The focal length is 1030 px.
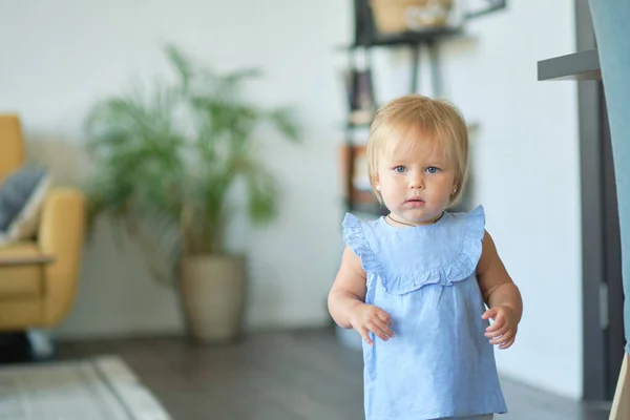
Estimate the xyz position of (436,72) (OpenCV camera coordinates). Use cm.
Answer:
(44, -49, 373)

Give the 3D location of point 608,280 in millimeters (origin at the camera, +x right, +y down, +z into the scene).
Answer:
(833, 201, 2930)

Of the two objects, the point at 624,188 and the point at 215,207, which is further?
the point at 215,207

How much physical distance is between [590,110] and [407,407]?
70.4 inches

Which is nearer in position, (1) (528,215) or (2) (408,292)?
(2) (408,292)

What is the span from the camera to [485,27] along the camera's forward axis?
349 cm

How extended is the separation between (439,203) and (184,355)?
286 centimetres

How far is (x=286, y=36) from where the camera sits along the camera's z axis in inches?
191

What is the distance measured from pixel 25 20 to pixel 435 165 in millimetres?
3529

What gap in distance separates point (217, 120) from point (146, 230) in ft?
2.08

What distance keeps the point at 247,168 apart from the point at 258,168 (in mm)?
196

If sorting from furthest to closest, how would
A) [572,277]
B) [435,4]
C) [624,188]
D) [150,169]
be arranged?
1. [150,169]
2. [435,4]
3. [572,277]
4. [624,188]

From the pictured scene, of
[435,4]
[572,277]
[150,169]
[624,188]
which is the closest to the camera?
[624,188]

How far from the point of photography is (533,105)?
127 inches

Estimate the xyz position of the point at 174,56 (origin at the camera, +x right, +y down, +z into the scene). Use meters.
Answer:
(-0.61, -0.67, 4.50)

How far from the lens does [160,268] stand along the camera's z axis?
15.3 feet

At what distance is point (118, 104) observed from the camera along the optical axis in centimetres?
436

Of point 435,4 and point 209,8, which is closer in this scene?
point 435,4

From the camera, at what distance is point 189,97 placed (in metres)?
4.54

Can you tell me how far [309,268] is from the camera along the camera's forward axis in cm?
492

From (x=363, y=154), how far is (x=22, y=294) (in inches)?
56.3

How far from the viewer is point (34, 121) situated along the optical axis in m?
4.52

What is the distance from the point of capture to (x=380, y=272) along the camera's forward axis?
54.4 inches
